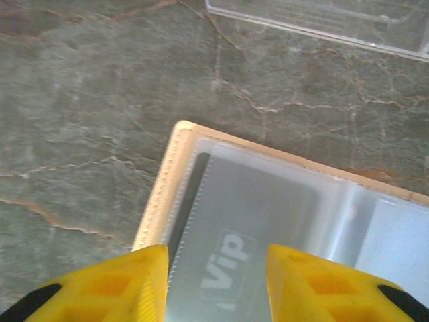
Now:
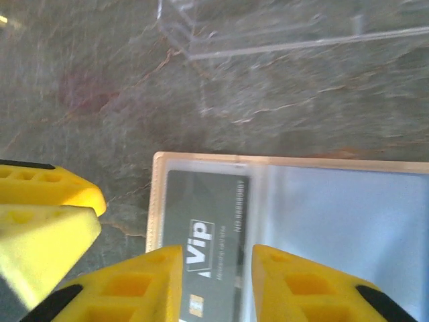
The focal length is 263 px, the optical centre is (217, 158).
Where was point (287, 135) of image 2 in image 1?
[320, 139]
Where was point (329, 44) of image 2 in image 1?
[386, 53]
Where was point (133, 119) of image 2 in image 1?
[98, 64]
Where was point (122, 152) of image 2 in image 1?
[69, 106]
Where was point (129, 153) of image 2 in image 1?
[82, 109]
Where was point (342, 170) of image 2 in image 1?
[380, 193]
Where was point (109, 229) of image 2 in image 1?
[22, 212]
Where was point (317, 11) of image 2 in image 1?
[380, 12]
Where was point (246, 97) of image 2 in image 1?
[277, 82]
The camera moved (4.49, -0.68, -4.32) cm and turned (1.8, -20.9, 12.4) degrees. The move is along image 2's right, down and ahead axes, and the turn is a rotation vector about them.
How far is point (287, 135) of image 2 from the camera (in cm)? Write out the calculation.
Same point in image 1: (320, 139)
Lens distortion: small
Without the rotation = (320, 139) rotated by (-1.8, 20.9, -12.4) degrees = (446, 104)
Disparity in x = 446 - 287 = 159 px
Pixels from centre = 446 - 217 = 229 px
Depth = (focal length * move right - pixels from centre * move ahead) / disparity = (263 * 4.49 - 229 * (-4.32)) / 159 = (1180.87 - (-989.28)) / 159 = 2170.15 / 159 = 13.6 cm
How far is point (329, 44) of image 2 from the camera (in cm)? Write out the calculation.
Same point in image 1: (386, 53)
Lens distortion: small
Without the rotation = (386, 53) rotated by (-1.8, 20.9, -12.4) degrees = (525, -34)
Disparity in x = 525 - 329 = 196 px
Pixels from centre = 525 - 217 = 308 px
Depth = (focal length * move right - pixels from centre * move ahead) / disparity = (263 * 4.49 - 308 * (-4.32)) / 196 = (1180.87 - (-1330.56)) / 196 = 2511.43 / 196 = 12.8 cm
